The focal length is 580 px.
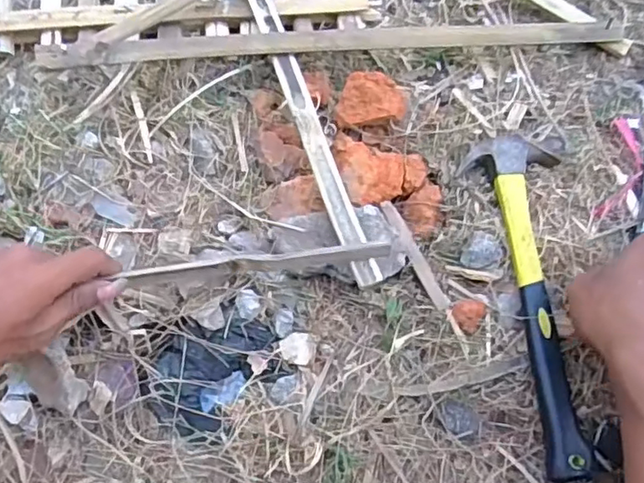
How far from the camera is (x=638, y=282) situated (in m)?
0.374

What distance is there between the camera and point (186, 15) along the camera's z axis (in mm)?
487

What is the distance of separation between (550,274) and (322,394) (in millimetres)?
203

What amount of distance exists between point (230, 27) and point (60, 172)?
0.190 meters

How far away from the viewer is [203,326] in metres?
0.416

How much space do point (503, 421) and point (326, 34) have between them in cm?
33.6

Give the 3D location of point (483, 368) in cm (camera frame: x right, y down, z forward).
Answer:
(12.2, 9.6, 43.9)

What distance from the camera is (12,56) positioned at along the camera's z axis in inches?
19.07

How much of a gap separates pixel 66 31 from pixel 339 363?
360mm

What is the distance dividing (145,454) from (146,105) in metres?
0.290

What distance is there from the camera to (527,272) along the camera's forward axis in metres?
0.452

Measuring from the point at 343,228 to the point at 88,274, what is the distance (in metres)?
0.184

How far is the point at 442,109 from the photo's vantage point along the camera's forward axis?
51.0 centimetres

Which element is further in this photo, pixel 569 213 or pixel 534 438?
pixel 569 213

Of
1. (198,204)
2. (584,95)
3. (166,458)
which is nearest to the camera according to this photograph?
(166,458)

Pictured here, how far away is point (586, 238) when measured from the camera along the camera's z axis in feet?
1.580

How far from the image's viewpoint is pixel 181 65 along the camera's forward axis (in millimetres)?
510

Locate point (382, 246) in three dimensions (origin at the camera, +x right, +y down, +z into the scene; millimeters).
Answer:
(43, 4, 419)

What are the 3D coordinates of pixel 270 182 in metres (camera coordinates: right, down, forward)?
(-0.043, -0.049, 0.476)

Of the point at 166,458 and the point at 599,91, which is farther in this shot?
the point at 599,91

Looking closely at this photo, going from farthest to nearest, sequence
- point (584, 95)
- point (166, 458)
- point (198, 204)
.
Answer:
point (584, 95)
point (198, 204)
point (166, 458)

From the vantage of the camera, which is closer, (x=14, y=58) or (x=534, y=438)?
(x=534, y=438)

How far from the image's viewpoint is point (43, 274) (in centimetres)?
35.6
